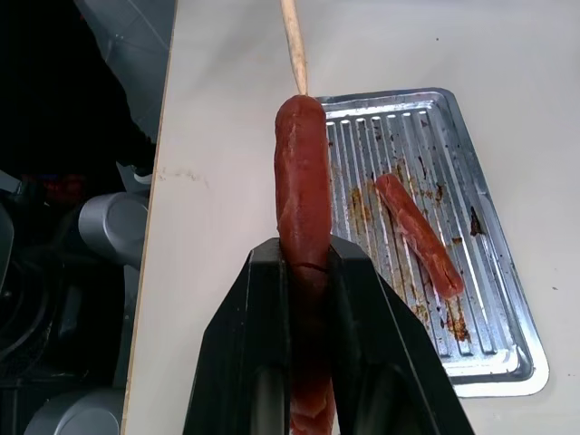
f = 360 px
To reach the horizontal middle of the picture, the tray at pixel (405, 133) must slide left.
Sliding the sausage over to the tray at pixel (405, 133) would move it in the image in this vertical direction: up.
